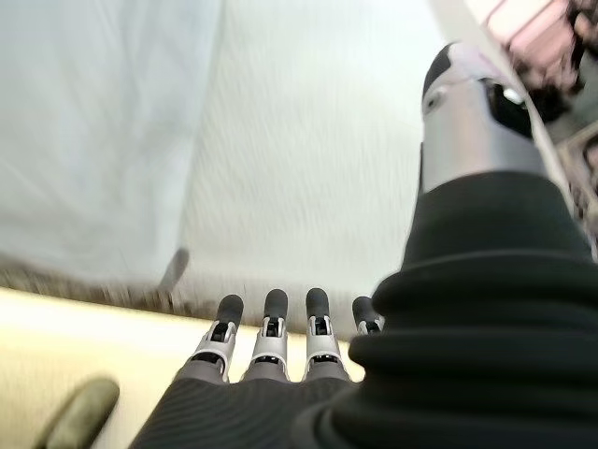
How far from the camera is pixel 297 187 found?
0.961 ft

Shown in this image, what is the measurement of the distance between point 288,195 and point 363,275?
12.8 cm

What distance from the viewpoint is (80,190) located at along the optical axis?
23.9 centimetres

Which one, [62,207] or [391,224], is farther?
[391,224]

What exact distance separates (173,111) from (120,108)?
0.131 ft

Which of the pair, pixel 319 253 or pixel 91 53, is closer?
pixel 91 53

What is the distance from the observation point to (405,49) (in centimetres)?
32.6

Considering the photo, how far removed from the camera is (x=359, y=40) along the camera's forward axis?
29.9cm

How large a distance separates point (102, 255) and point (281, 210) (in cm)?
16.5

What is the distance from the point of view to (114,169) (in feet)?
0.800

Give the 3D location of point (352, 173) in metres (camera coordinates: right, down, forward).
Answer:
(0.065, -0.056, 0.308)

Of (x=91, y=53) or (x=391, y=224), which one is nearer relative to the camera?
(x=91, y=53)

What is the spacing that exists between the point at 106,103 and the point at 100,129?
21 mm

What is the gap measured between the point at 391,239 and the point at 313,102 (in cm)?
17.4

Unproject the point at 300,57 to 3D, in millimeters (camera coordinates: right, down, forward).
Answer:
(8, -159, 275)

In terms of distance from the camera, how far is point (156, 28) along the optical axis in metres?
0.224

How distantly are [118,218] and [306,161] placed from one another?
178 millimetres

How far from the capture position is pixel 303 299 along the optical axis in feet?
1.018

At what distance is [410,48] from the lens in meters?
0.329

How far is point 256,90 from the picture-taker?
10.51 inches

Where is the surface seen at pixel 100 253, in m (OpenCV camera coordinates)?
(-0.166, 0.024, 0.253)
